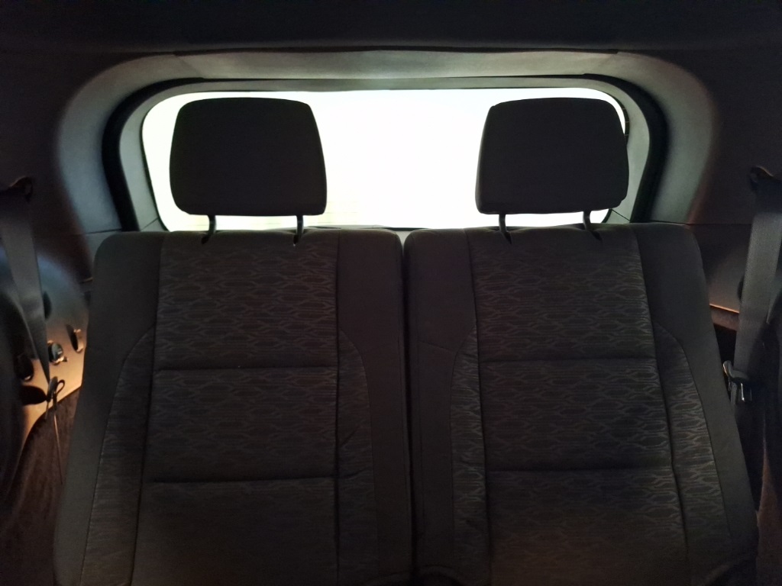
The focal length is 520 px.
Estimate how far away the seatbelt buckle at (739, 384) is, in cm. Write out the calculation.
Edge pixels: (730, 361), (742, 402)
True size ≈ 7.1 cm
Apparent size = √((742 - 730)² + (402 - 361)²) = 43 px
Depth = focal length · true size / apparent size = 520 · 7.1 / 43 = 85.9 cm
